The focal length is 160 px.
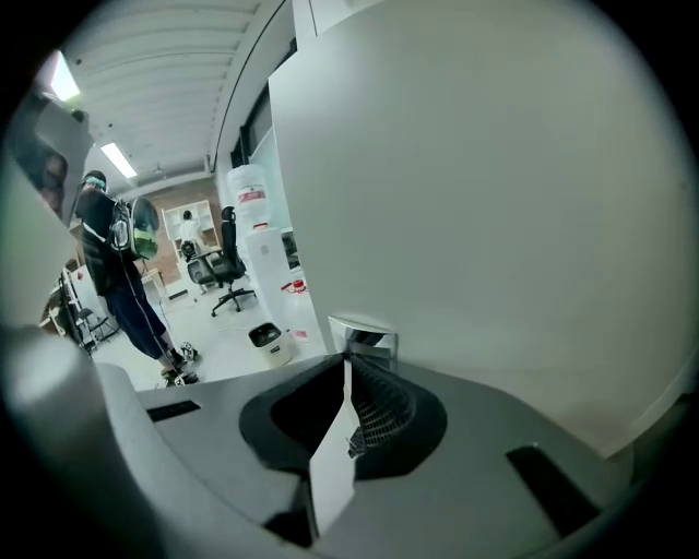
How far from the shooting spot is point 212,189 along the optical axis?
2.960 meters

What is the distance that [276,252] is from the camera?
119.4 cm

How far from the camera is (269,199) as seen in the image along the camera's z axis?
117.6 cm

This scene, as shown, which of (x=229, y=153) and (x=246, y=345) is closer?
(x=246, y=345)

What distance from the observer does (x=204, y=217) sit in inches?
117.11

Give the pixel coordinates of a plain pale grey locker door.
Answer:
[492, 175]

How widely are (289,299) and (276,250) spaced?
0.451m

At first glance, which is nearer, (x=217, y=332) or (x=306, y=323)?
(x=306, y=323)

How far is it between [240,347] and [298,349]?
59.9cm

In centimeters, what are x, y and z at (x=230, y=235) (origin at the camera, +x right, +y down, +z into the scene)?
(-146.5, -51.1, 174.9)

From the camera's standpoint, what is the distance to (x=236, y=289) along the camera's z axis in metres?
2.166

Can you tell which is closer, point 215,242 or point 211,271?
point 211,271

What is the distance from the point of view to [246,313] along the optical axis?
1.718 meters

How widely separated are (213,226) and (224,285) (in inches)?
88.78

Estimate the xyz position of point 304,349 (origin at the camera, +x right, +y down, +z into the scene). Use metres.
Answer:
(-0.305, 0.487, 1.025)

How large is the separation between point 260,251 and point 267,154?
153.5cm

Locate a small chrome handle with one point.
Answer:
(366,332)

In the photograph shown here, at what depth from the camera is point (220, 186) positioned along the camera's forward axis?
2673 mm

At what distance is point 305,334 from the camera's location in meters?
0.974
